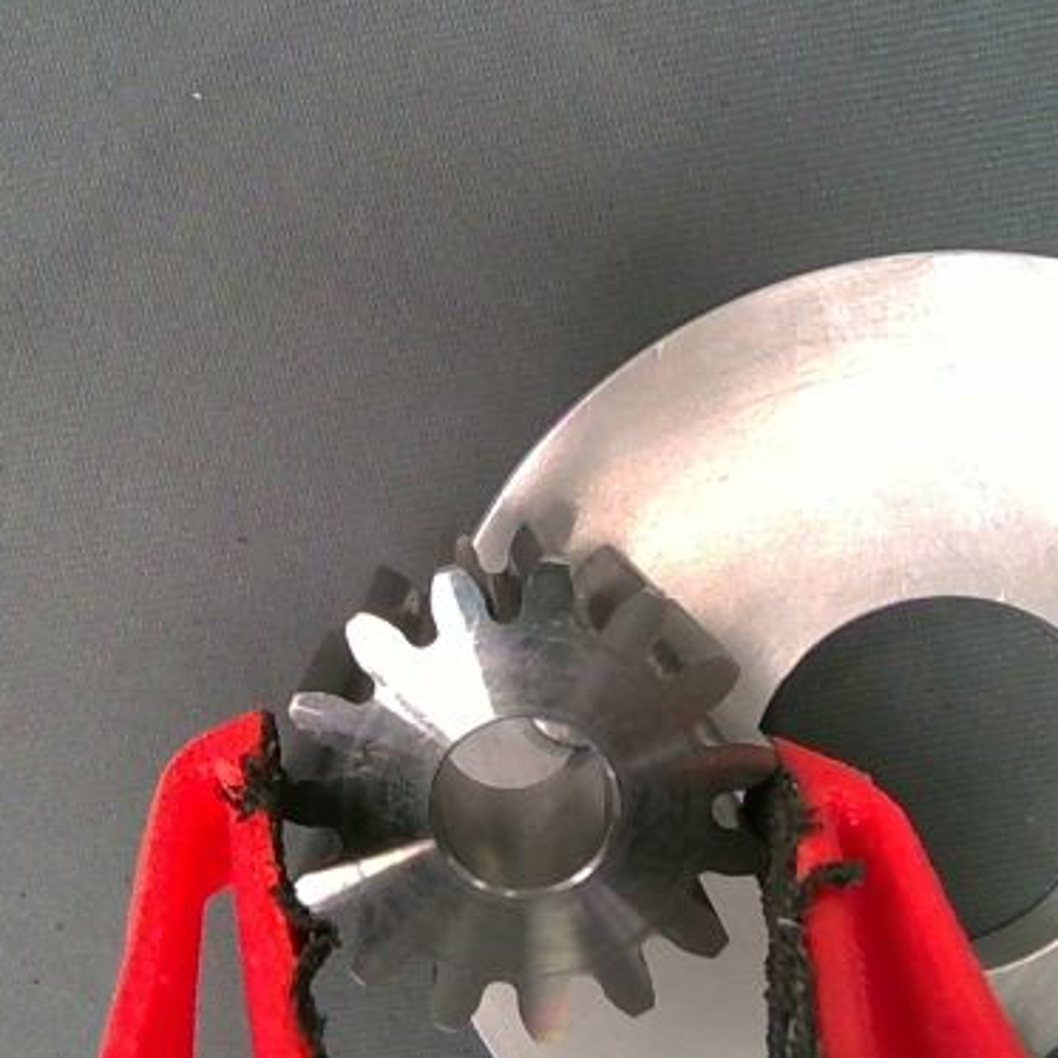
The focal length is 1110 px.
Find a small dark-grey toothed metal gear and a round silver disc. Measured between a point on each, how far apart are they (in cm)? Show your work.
Small dark-grey toothed metal gear: pixel (523, 784), depth ≈ 9.4 cm
Round silver disc: pixel (877, 435), depth ≈ 13.5 cm
Difference in the image plane ≈ 5.8 cm
Depth difference = 13.5 - 9.4 = 4.1 cm
Total distance = sqrt(difference in the image plane^2 + depth difference^2) = sqrt(5.8^2 + 4.1^2) = 7.1 cm
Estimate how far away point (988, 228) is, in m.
0.139
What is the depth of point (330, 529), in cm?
14.7
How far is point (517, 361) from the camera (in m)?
0.144
